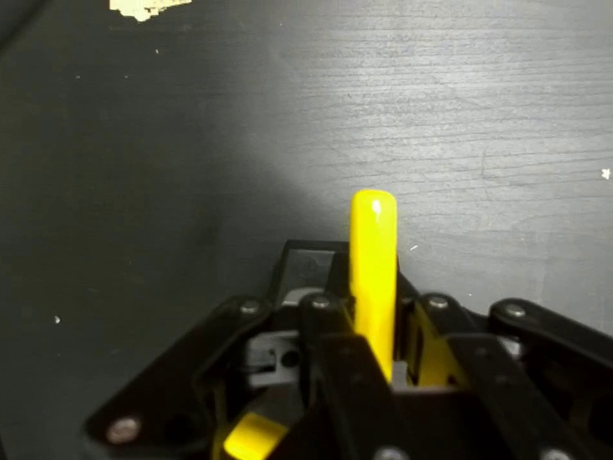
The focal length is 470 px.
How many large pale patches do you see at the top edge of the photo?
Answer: There is one large pale patch at the top edge.
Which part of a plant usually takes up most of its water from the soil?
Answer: The roots usually take up most of a plant's water from the soil.
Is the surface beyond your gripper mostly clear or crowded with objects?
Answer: It is mostly clear, with only a few small pale specks and a patch.
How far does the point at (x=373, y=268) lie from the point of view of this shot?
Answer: 15.0 cm
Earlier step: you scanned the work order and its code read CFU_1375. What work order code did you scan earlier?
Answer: CFU_1375
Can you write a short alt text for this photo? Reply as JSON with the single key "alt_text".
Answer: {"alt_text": "A black gripper with bright yellow parts above a dark, wood-grained surface"}
